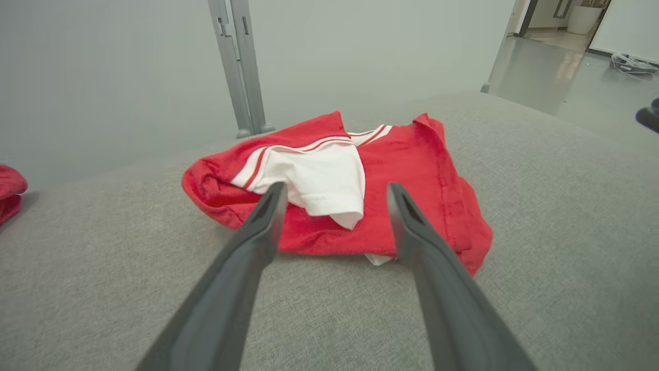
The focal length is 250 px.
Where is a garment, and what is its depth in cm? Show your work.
Pixel: (337, 166)
Edges: (194, 164), (475, 197)
Apparent size = √((475 - 194)² + (197 - 164)²) = 283 px
Real size ≈ 23.4 cm
Depth = focal length · real size / apparent size = 250 · 23.4 / 283 = 20.7 cm
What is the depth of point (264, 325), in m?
0.169
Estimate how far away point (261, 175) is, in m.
0.209
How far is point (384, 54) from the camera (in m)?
0.755
